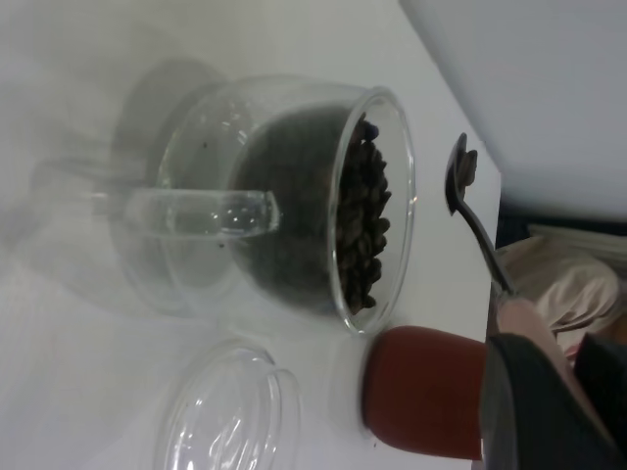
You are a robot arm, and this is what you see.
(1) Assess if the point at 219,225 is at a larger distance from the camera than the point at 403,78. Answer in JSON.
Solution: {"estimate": false}
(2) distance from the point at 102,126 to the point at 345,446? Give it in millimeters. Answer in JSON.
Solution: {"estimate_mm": 309}
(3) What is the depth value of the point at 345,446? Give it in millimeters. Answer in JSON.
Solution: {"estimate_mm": 433}
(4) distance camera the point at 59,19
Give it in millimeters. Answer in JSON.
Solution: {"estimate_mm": 184}
